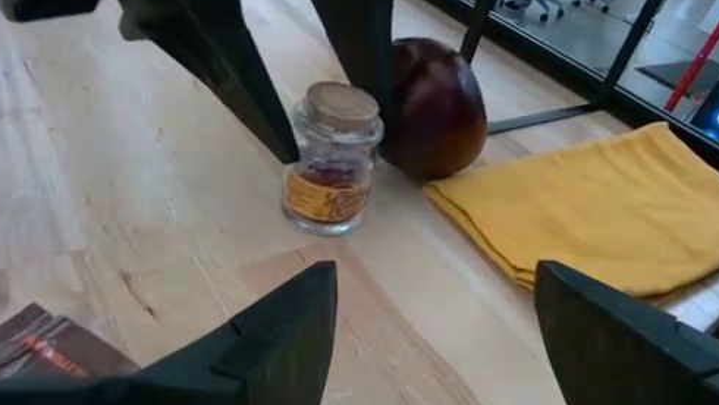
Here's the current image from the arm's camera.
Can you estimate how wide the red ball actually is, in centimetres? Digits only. 4.6
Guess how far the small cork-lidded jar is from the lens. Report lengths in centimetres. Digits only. 19.6
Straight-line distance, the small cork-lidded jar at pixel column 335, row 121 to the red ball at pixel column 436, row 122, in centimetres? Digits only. 5.8
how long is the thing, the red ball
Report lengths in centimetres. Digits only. 6.9
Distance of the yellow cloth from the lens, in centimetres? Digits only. 28.8
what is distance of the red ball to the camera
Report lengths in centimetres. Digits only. 23.2
